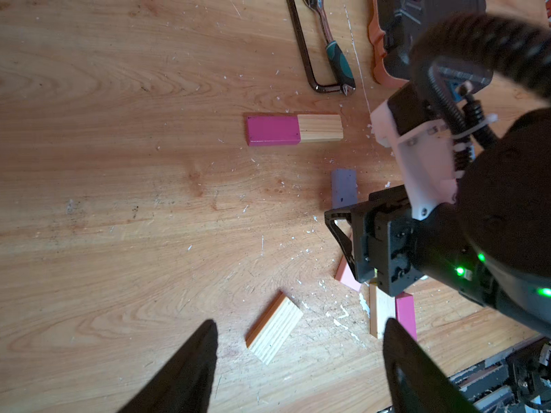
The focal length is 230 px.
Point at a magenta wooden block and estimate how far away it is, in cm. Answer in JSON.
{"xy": [272, 131], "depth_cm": 26.2}
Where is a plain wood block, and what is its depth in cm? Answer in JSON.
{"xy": [382, 303], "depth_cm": 29.0}
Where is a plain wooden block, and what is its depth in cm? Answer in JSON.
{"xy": [270, 333], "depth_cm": 24.1}
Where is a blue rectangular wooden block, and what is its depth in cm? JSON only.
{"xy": [343, 177], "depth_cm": 29.5}
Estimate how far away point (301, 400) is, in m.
0.256
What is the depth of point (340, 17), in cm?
32.7
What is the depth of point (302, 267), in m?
0.271
